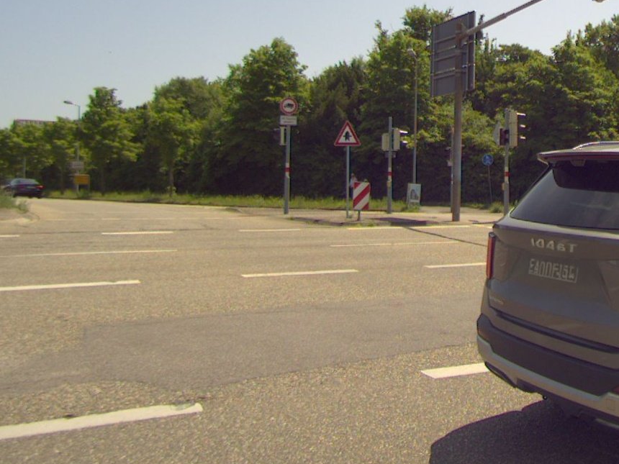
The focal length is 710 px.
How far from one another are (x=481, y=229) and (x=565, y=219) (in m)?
0.41

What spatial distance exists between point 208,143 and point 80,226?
114ft

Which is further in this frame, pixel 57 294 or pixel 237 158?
pixel 237 158

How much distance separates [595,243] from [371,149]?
136 feet

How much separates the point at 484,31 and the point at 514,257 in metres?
46.5

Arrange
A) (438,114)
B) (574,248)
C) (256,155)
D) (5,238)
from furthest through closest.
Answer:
1. (256,155)
2. (438,114)
3. (5,238)
4. (574,248)

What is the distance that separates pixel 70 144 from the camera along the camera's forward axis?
6622 cm

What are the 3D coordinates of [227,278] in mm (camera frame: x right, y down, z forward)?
(-1027, 568, 9824)

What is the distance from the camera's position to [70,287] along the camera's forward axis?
30.8 feet

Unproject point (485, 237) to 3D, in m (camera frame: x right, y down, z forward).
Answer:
(0.72, 0.03, 2.88)

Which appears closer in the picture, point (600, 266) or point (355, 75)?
point (600, 266)

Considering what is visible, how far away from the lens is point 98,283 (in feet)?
31.2

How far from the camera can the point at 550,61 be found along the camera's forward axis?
36.3 metres

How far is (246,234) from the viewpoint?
1560 centimetres

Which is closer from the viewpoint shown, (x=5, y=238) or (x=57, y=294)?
(x=57, y=294)

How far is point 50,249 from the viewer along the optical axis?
42.7 feet

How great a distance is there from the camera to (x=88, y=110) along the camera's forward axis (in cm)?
5427

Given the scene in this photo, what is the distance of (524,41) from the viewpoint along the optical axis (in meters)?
44.7

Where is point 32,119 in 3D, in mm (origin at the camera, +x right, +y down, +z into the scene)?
(-26159, -10776, 75676)

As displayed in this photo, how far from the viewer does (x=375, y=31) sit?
4660cm

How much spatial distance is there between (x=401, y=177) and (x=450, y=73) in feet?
65.3

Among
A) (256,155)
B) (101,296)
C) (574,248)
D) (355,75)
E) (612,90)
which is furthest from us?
(256,155)

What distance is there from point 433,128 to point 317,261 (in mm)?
29491
